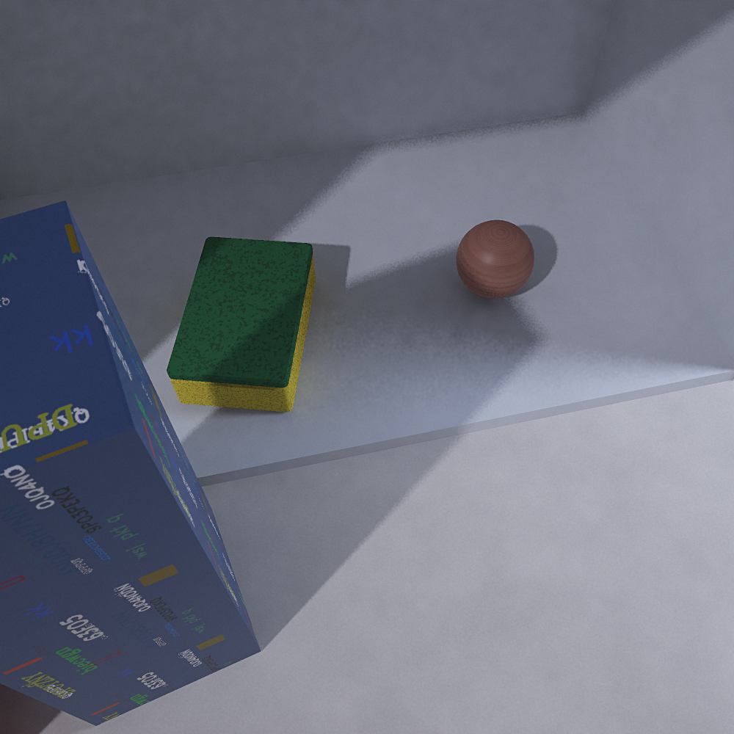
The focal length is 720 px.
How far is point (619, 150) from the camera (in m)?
0.465
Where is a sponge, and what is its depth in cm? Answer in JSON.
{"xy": [244, 325], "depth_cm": 36.4}
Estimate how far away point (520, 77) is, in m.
0.468
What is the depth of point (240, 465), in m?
0.354
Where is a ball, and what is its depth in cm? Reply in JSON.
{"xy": [495, 259], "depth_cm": 37.8}
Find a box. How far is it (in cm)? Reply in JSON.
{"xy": [96, 498], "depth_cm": 16.3}
